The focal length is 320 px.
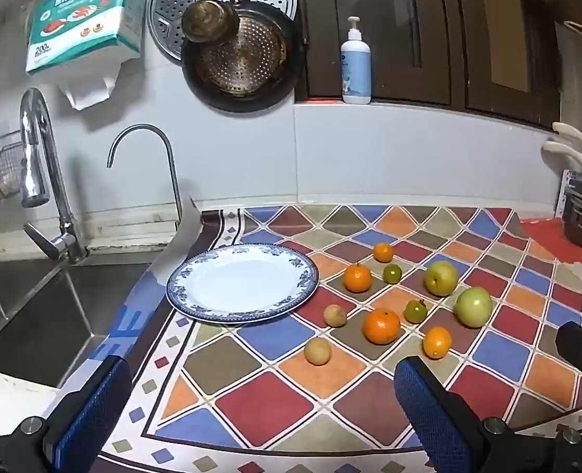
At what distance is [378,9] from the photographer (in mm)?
566

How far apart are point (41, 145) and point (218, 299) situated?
23.83 inches

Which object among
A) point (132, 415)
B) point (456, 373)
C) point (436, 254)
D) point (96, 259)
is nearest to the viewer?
point (132, 415)

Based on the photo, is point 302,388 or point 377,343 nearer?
point 302,388

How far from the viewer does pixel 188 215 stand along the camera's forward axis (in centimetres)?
58.2

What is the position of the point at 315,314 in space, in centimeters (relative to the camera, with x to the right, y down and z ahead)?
(3.1, 9.7, 38.9)

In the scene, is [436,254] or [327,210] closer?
[436,254]

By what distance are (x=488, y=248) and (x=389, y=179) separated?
0.25 meters

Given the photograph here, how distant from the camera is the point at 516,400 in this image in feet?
0.77

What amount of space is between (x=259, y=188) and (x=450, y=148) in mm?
427

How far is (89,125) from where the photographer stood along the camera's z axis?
57.7cm

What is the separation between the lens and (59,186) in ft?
1.74

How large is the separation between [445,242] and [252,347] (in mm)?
435

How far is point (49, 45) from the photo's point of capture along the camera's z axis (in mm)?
393

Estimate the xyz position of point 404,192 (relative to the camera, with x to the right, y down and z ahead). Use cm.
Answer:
(24.7, -9.9, 66.1)

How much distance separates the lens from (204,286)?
0.45 metres

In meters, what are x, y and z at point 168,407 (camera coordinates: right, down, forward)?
(-0.113, 0.160, 0.253)

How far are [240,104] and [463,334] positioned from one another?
1.726 ft

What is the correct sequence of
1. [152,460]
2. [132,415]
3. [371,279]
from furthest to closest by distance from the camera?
[371,279] > [132,415] > [152,460]

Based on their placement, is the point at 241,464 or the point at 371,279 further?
the point at 371,279

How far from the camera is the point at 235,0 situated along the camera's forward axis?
470mm

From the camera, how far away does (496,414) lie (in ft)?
0.74

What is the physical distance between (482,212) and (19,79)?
1.16m
